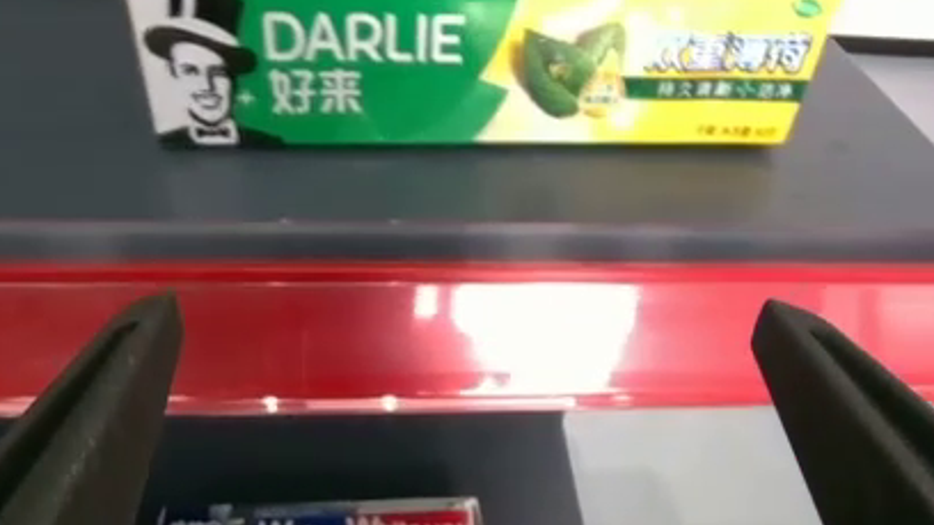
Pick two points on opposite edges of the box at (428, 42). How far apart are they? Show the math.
Physical size ≈ 19.3 cm
Edge pixels: (138, 42), (825, 42)
Apparent size = 825 - 138 = 687 px
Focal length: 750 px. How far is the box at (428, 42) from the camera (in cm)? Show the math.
Distance = focal length × physical size / apparent size = 750 × 19.3 / 687 = 21.1 cm
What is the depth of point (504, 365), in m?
0.208
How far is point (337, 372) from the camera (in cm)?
20.2
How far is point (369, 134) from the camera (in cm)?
22.1
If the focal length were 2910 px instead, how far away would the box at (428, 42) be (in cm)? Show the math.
Distance = focal length × physical size / apparent size = 2910 × 19.3 / 687 = 81.8 cm
